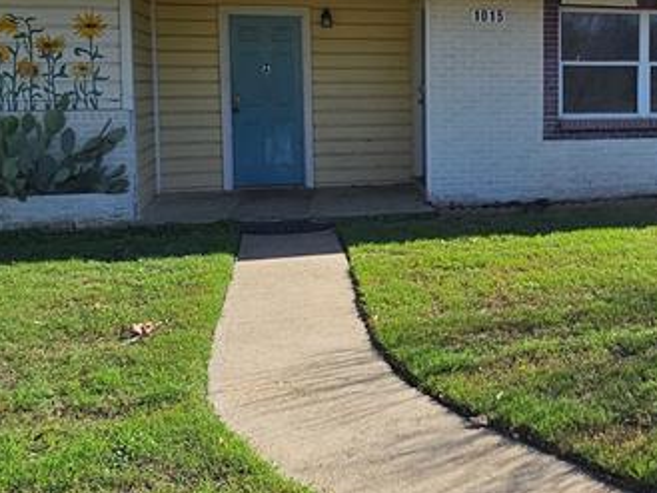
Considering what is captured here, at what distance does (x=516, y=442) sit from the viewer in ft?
12.2

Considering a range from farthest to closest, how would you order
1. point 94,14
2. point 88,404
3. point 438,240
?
point 94,14 → point 438,240 → point 88,404

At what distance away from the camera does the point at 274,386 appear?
467 cm

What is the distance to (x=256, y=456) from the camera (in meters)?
3.84

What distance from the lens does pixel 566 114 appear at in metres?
9.35

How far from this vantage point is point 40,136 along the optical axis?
9.17 metres

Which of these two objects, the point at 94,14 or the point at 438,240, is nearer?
the point at 438,240

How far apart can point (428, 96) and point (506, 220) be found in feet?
5.83

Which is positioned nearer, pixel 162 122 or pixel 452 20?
pixel 452 20

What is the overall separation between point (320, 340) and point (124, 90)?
4.92m

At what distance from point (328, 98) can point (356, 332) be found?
5987 millimetres

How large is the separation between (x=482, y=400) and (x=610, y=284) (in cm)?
222

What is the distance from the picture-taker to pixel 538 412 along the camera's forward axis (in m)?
3.86

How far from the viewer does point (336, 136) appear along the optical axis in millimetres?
10996

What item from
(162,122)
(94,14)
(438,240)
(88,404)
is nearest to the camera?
(88,404)

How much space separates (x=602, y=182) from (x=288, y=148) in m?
4.15

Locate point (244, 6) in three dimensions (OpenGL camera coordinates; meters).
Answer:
(-0.99, 3.07, -10.48)

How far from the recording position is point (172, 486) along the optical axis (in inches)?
143

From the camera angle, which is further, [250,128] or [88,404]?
[250,128]

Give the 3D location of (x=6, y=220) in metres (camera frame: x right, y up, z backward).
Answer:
(-2.98, 0.35, -9.15)

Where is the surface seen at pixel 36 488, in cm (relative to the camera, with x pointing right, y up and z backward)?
(-104, -89, -373)

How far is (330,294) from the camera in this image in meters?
6.32

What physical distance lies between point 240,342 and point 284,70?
6.06m
